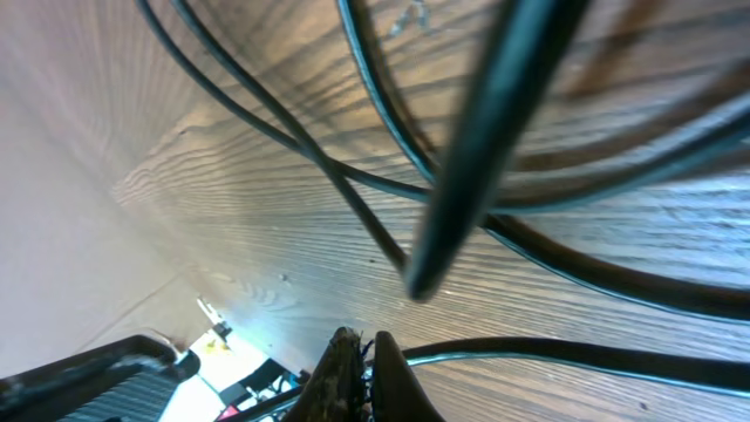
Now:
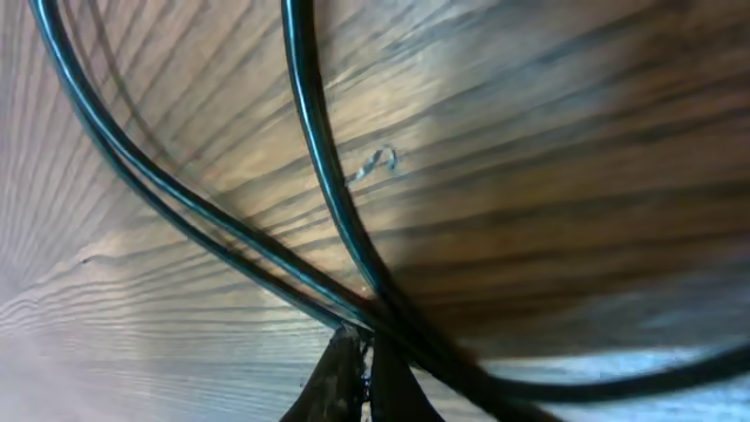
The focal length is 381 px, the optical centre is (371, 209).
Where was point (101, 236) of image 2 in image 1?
[192, 108]
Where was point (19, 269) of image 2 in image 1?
[134, 143]
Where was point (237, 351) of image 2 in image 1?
[308, 202]
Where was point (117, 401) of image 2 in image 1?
[223, 250]
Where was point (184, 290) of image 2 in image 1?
[262, 152]
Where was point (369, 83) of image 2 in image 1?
out of view
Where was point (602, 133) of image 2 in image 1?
out of view
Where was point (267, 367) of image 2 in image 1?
[332, 215]
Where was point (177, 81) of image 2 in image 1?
out of view
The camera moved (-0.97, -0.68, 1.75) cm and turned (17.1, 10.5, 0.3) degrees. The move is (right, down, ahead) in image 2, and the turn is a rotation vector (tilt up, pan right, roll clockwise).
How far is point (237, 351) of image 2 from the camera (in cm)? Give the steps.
Same point in image 1: (308, 202)
Lens distortion: small
Corrected for the turn = (308, 202) rotated by (-17.1, -10.5, -0.3) degrees = (229, 322)
Disparity in y = 322 - 351 = -29 px
Pixels from centre = 322 - 209 = 113 px
Depth = (focal length * move down - pixels from centre * move ahead) / disparity = (381 * (-0.68) - 113 * 1.75) / (-29) = (-259.08 - 197.75) / (-29) = -456.83 / (-29) = 15.8 cm
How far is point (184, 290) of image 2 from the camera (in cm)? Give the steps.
Same point in image 1: (262, 152)
Lens distortion: small
Corrected for the turn = (262, 152) rotated by (-17.1, -10.5, -0.3) degrees = (181, 268)
Disparity in y = 268 - 290 = -22 px
Pixels from centre = 268 - 209 = 59 px
Depth = (focal length * move down - pixels from centre * move ahead) / disparity = (381 * (-0.68) - 59 * 1.75) / (-22) = (-259.08 - 103.25) / (-22) = -362.33 / (-22) = 16.5 cm
